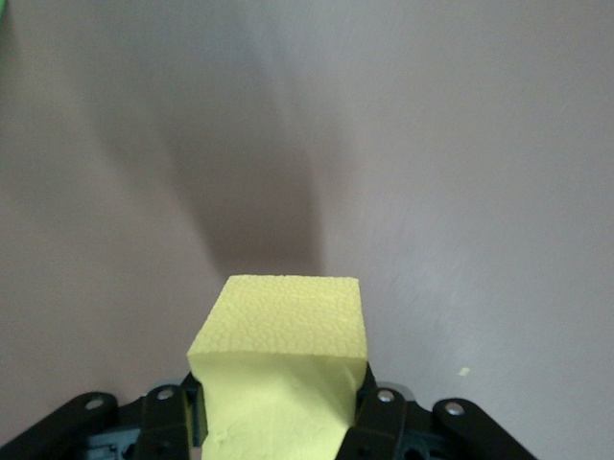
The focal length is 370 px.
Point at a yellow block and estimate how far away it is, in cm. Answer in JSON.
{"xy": [278, 352], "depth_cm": 11.6}
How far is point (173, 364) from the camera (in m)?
0.265
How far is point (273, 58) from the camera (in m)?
0.206
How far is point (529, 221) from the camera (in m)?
0.222
